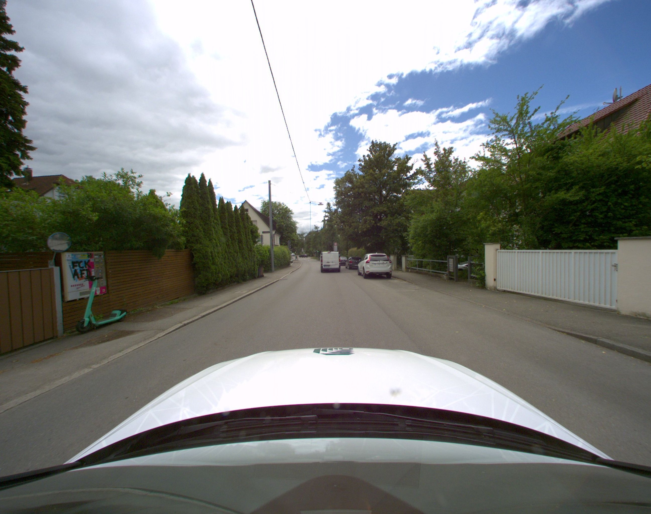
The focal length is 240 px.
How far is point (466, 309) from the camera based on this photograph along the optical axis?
21.8 ft

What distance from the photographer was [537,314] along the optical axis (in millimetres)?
5774

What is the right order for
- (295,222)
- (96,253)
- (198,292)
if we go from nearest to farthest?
(96,253) → (198,292) → (295,222)

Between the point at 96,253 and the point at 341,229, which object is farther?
the point at 341,229

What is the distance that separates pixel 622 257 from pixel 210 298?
12.0 m

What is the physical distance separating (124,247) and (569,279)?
1228 cm

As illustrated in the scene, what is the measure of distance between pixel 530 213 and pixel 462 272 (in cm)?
434

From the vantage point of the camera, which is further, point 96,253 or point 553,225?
point 553,225

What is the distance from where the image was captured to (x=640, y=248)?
5009mm

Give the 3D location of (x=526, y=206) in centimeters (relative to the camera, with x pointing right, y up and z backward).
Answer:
(867, 212, -1074)

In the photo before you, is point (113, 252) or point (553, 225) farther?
point (553, 225)

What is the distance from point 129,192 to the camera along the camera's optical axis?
560 centimetres

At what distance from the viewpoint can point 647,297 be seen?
16.1 ft

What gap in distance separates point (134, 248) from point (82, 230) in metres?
1.17

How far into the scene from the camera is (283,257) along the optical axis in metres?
31.8

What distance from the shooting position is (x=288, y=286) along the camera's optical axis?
12.9 meters

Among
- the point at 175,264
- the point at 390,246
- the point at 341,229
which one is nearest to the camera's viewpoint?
the point at 175,264

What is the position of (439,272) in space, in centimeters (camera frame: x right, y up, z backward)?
(679, -103, -1507)

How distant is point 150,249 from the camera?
7.66 meters

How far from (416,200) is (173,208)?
12.4 metres

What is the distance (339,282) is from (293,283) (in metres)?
2.82

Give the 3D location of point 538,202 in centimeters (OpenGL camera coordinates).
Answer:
(855, 213, -998)

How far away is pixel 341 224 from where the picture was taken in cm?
2809
